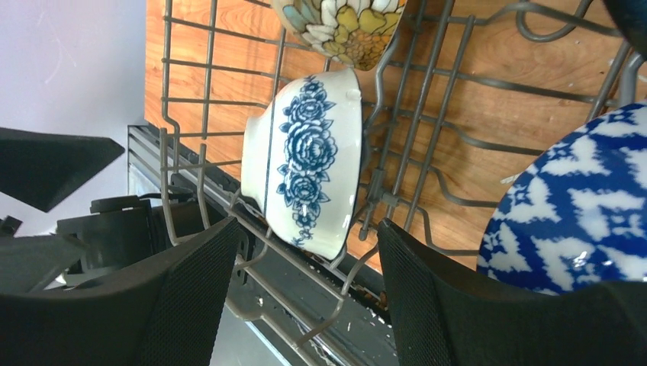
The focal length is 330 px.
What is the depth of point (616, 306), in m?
0.033
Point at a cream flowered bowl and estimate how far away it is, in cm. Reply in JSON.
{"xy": [344, 27], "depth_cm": 14.6}
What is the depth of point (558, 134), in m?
0.163
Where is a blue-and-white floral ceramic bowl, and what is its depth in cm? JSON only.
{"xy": [302, 145], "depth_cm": 15.7}
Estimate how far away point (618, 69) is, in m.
0.145
